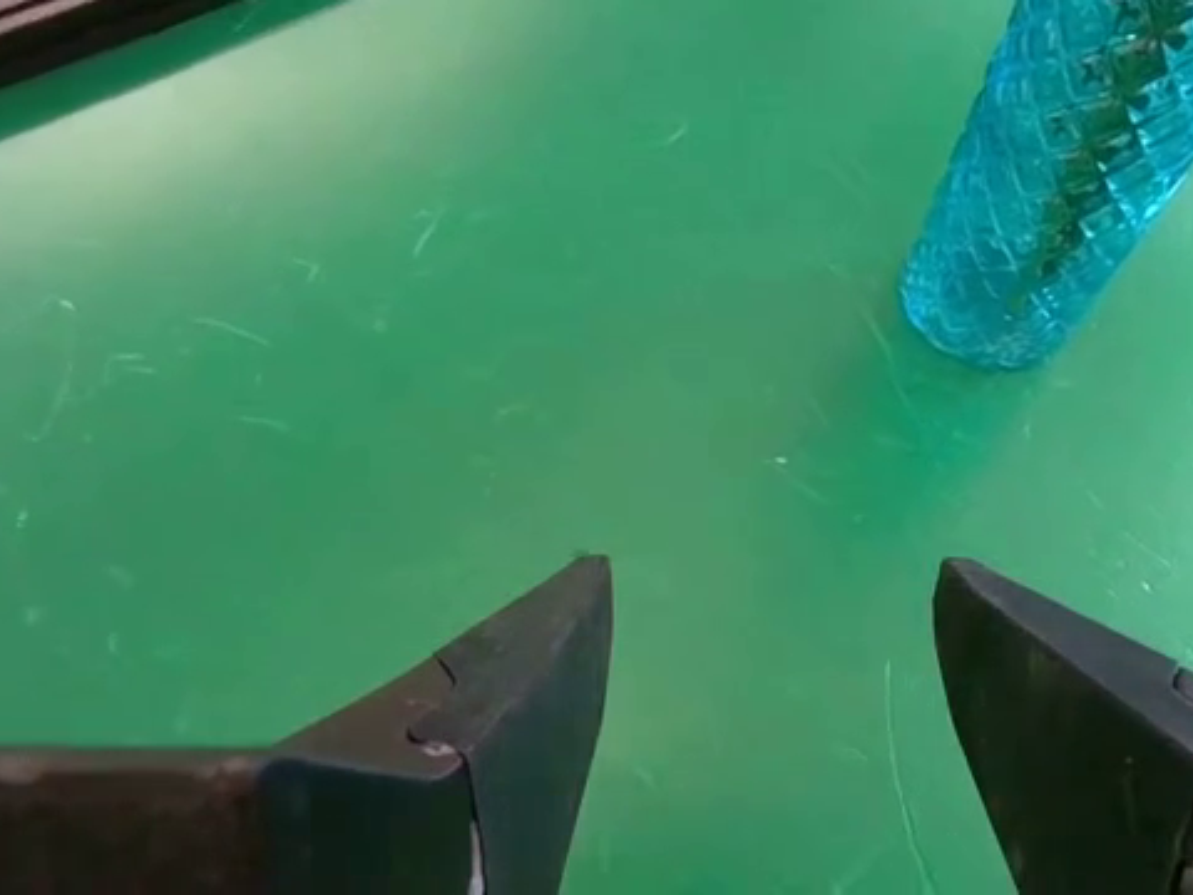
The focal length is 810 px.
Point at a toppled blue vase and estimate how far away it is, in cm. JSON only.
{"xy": [1124, 75], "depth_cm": 16.8}
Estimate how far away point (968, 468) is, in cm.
23.0
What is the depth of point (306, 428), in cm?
22.2
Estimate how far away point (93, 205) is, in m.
0.255
